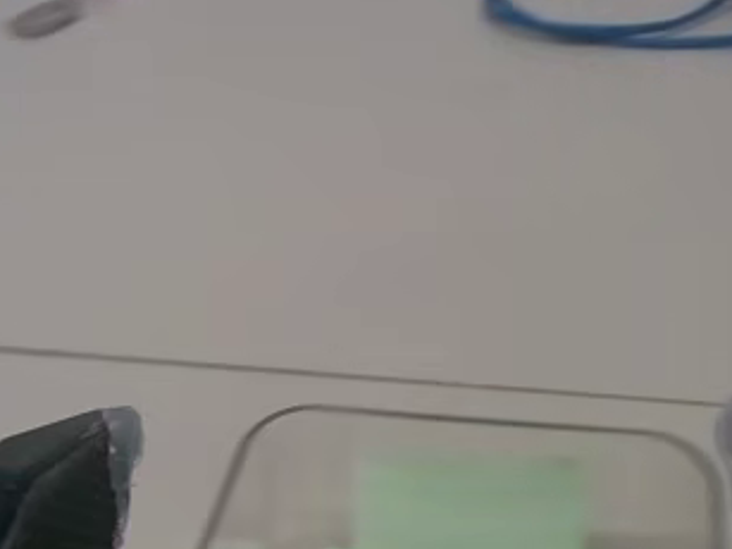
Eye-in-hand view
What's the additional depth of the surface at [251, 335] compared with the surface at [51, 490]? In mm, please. 236 mm farther.
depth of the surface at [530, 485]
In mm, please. Somewhere near 243 mm.
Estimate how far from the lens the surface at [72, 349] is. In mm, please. It's roughly 318 mm from the lens.
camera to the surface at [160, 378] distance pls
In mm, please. It's about 301 mm away.
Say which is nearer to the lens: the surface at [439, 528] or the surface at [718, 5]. Going with the surface at [439, 528].
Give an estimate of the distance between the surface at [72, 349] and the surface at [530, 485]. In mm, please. Roughly 164 mm.
